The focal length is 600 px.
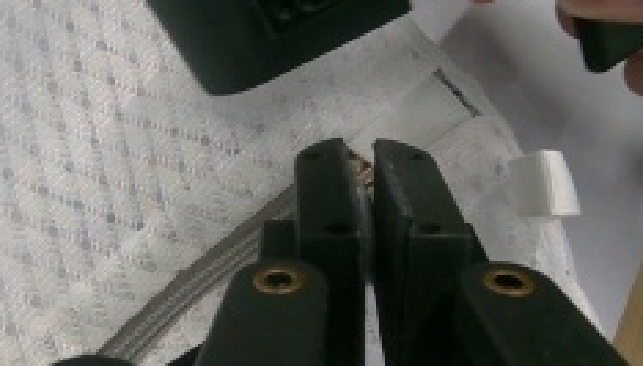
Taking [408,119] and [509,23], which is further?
[509,23]

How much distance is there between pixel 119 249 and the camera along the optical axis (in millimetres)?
128

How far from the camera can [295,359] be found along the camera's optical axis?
0.201 feet

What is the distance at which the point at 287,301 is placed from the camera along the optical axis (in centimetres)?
7.1

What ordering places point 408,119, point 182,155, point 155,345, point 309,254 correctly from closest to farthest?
point 309,254 → point 155,345 → point 182,155 → point 408,119

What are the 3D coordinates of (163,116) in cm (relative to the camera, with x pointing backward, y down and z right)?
(-14.2, -1.6, -3.8)

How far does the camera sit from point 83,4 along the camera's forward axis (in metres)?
0.143

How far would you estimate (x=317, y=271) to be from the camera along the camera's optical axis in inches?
3.08

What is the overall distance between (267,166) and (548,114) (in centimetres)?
11.5

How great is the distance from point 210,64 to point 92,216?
4.9 centimetres

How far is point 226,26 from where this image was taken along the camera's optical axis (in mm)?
98

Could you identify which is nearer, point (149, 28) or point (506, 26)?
point (149, 28)

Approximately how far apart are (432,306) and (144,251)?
0.226 feet

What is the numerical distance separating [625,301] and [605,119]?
0.073 m

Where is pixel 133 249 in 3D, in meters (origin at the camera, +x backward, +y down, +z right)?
(-0.128, 0.014, -0.041)

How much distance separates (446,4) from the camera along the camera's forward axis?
0.695 ft

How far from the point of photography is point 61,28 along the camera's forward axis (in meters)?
0.139
